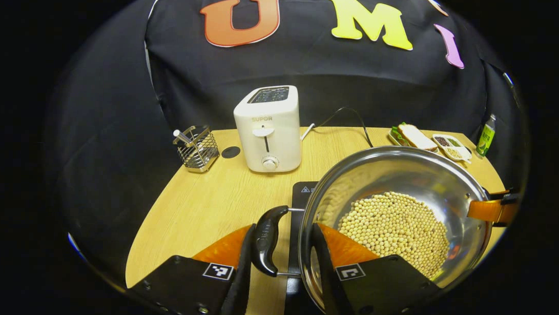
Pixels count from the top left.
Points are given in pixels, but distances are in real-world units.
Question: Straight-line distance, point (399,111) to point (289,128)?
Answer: 52.0 centimeters

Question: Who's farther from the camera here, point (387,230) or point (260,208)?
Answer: Point (260,208)

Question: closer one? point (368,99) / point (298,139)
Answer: Point (298,139)

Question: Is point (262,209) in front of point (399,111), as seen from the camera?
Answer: Yes

